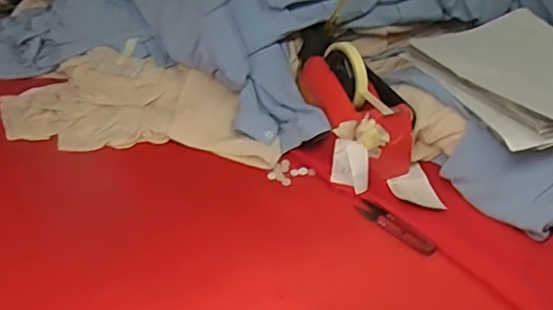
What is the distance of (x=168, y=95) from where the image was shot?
77.3cm

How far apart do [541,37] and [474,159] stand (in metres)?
0.259

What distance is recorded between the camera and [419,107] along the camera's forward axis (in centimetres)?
70.5

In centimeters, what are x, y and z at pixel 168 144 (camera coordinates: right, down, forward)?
(-14.0, -1.4, 72.8)

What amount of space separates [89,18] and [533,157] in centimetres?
64.6

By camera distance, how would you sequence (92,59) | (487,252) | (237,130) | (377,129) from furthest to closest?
(92,59)
(237,130)
(377,129)
(487,252)

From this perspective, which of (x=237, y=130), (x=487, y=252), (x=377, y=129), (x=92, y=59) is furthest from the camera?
(x=92, y=59)

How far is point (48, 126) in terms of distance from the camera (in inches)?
29.29

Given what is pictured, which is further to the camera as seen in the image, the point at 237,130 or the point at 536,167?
the point at 237,130

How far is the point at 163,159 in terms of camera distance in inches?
27.83

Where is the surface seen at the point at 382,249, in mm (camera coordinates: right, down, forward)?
(112, 100, 598)

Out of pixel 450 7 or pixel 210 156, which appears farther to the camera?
pixel 450 7

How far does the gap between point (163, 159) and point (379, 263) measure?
0.979 ft

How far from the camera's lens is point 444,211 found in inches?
25.12

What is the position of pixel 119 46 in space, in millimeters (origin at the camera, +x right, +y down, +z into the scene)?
(-229, -158, 818)

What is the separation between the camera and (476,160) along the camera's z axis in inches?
25.64

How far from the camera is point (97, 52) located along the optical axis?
0.827 m

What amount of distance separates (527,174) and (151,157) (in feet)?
1.466

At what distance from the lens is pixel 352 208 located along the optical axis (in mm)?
648

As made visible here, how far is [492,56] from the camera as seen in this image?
0.795m

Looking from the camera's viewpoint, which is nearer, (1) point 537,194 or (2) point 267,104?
(1) point 537,194

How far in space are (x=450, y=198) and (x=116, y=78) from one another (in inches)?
18.77

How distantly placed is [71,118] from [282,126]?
0.283m
